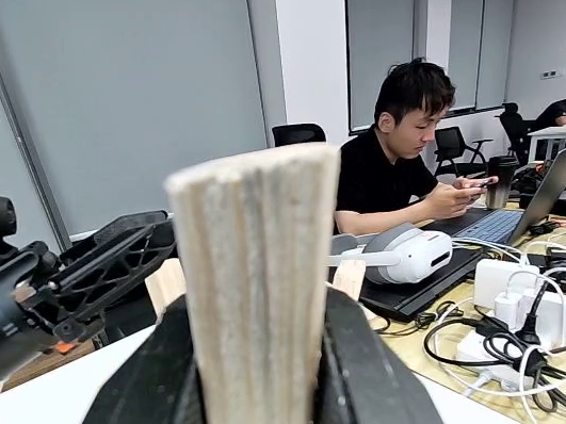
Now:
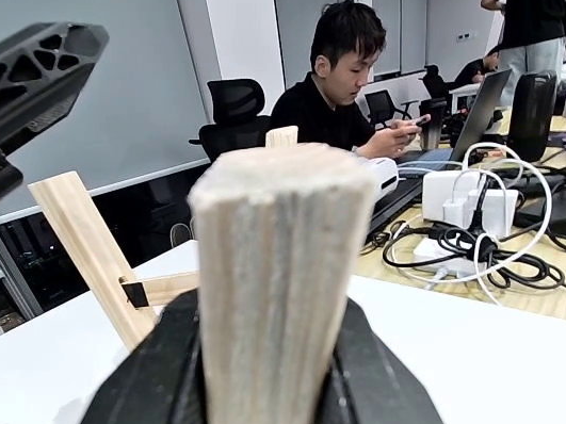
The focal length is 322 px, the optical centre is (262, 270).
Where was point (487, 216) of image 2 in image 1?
[543, 320]
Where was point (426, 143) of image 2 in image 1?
[493, 201]
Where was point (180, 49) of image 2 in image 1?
[252, 93]
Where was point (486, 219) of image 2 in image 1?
[541, 324]
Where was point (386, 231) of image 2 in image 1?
[431, 311]
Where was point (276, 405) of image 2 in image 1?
moved
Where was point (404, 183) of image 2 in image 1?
[459, 253]
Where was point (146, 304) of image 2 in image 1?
hidden
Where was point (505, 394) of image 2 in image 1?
out of view
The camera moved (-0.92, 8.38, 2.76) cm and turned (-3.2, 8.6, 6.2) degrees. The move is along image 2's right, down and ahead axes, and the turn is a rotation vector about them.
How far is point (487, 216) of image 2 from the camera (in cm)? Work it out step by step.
In image 1: (543, 320)
Lens distortion: small
Without the rotation = (543, 320) rotated by (3.2, -8.6, -6.2) degrees = (469, 273)
Parallax in y = 273 - 216 = 57 px
Pixels from centre = 273 - 270 = 3 px
Depth = (focal length * move down - pixels from centre * move ahead) / parallax = (322 * 8.38 - 3 * 2.76) / 57 = (2698.36 - 8.28) / 57 = 2690.08 / 57 = 47.2 cm
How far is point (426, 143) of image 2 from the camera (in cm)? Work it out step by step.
In image 1: (493, 201)
Lens distortion: small
Without the rotation = (493, 201) rotated by (3.2, -8.6, -6.2) degrees = (420, 168)
Parallax in y = 168 - 143 = 25 px
Pixels from centre = 168 - 270 = -102 px
Depth = (focal length * move down - pixels from centre * move ahead) / parallax = (322 * 8.38 - (-102) * 2.76) / 25 = (2698.36 - (-281.52)) / 25 = 2979.88 / 25 = 119.2 cm
